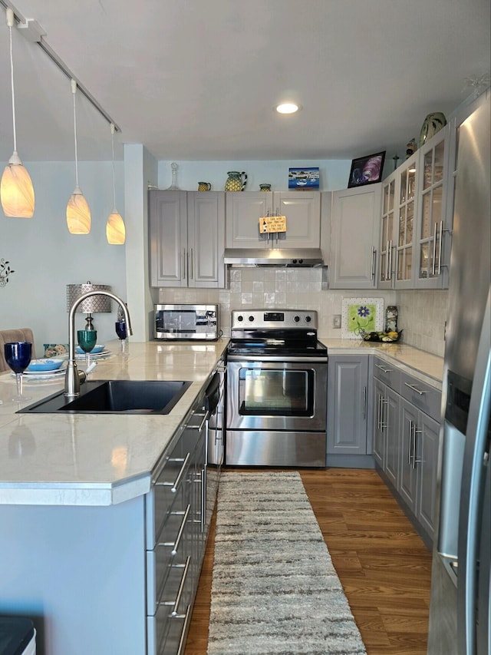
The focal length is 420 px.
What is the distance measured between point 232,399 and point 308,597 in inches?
59.1

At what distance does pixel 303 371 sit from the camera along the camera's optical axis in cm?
308

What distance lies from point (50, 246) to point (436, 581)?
3.72m

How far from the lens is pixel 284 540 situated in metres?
2.18

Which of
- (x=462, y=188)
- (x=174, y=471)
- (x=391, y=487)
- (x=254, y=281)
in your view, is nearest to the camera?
(x=462, y=188)

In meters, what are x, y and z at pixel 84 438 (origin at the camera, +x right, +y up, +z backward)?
(-0.44, -0.30, -1.14)

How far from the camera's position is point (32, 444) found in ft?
3.55

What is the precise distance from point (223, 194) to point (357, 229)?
1.11 meters

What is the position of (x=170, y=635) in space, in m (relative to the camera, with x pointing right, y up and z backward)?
(-0.21, -0.85, -1.15)

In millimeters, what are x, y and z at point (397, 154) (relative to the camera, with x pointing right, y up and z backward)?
(1232, 1404, -3387)

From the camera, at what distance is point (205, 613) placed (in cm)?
169

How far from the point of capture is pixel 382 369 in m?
2.84

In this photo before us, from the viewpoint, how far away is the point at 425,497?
6.84 ft

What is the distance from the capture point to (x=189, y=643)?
1542mm

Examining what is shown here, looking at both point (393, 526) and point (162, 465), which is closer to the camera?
point (162, 465)

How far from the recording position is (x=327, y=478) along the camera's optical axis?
3006 mm

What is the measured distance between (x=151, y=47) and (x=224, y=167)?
5.64 feet

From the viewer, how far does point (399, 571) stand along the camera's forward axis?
1968 mm

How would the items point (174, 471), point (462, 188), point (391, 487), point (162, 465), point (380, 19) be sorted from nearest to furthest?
1. point (462, 188)
2. point (162, 465)
3. point (174, 471)
4. point (380, 19)
5. point (391, 487)

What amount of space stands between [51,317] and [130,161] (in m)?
1.54

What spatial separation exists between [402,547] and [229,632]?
3.43ft

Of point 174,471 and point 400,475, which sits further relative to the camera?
point 400,475

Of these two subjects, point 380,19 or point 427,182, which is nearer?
point 380,19
